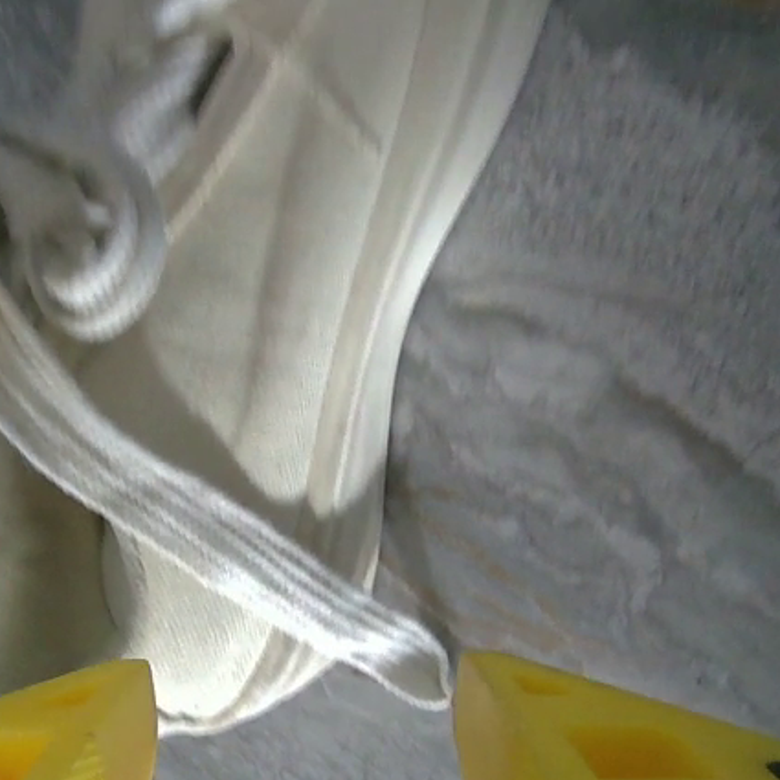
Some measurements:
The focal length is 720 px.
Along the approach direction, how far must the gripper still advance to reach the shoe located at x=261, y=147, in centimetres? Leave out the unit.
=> 6
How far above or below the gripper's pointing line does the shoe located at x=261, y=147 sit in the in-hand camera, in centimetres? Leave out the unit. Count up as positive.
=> +6
